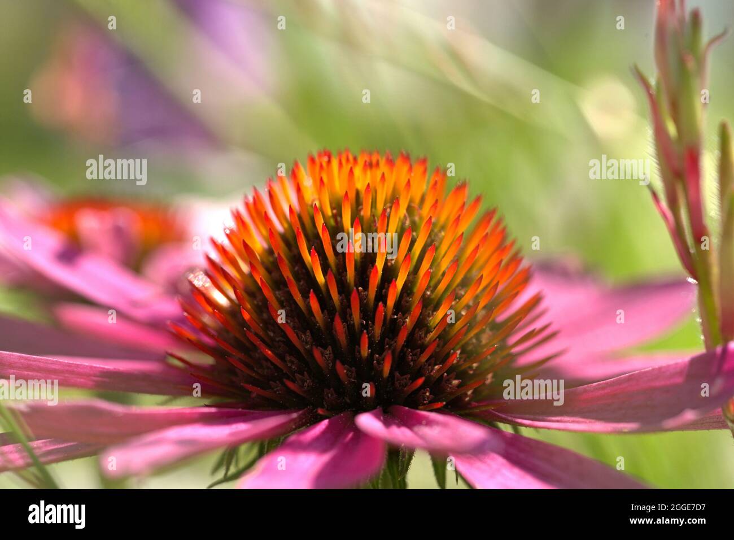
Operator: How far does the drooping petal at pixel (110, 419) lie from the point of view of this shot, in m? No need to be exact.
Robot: Somewhere near 0.10m.
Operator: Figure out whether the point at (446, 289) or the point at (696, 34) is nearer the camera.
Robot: The point at (696, 34) is nearer.
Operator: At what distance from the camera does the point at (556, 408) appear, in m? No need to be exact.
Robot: Approximately 0.11m.
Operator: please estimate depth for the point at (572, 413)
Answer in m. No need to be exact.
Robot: Looks like 0.11m.
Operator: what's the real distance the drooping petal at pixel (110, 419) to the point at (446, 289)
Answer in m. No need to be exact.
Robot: Estimated: 0.04m.
